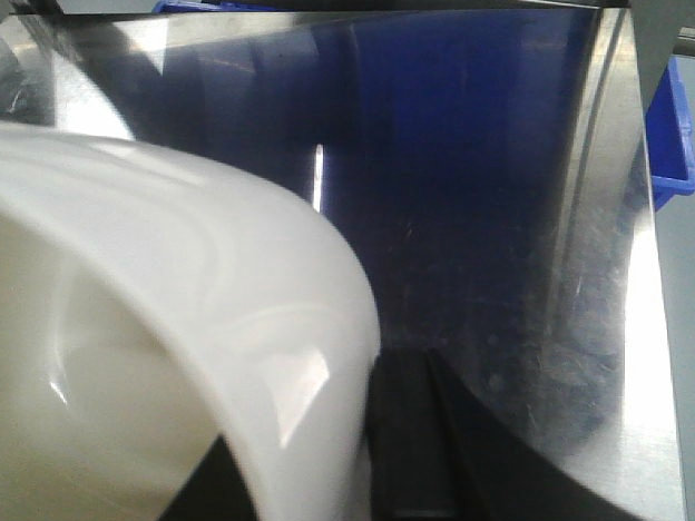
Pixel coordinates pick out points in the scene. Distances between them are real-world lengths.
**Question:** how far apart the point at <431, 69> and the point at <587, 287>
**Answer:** 21.7 centimeters

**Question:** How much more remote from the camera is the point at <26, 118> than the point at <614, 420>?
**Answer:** 21.3 centimeters

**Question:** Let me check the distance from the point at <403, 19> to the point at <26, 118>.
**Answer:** 34.4 centimeters

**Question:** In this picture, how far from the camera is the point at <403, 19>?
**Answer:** 47.5 centimeters

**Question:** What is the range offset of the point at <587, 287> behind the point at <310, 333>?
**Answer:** 22.4 centimeters

